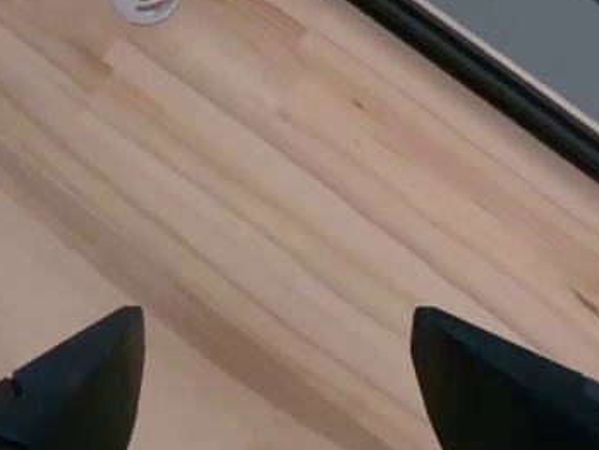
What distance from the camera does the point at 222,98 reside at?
405 mm

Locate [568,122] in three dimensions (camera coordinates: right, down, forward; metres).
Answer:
(0.199, -0.076, 0.440)

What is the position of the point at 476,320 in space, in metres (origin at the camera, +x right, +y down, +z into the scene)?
(0.123, 0.067, 0.406)

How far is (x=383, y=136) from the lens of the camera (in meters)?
0.422

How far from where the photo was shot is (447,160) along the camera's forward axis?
0.427 m

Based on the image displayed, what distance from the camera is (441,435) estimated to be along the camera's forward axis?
9.8 centimetres

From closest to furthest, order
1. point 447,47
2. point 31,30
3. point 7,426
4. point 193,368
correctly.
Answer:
point 7,426 → point 193,368 → point 31,30 → point 447,47

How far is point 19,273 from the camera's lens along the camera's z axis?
35.1 cm

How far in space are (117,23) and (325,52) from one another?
6.19 inches

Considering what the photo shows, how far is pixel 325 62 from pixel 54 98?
7.94 inches

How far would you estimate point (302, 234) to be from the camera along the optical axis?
15.53 inches

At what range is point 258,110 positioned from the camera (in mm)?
407

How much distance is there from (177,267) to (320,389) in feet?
0.414

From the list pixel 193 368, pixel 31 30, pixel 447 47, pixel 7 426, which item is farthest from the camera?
pixel 447 47

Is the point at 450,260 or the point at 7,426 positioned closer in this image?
the point at 7,426

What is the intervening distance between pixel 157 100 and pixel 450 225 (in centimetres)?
23.1

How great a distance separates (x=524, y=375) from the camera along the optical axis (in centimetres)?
7.8

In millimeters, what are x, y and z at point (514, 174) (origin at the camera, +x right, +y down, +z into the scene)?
(158, -38, 436)

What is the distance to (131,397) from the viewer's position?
0.091 metres

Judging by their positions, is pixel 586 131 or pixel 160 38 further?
pixel 586 131

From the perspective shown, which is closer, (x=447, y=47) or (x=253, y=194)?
(x=253, y=194)

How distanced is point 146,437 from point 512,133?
1.128 ft

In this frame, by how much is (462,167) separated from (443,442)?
35.4 cm
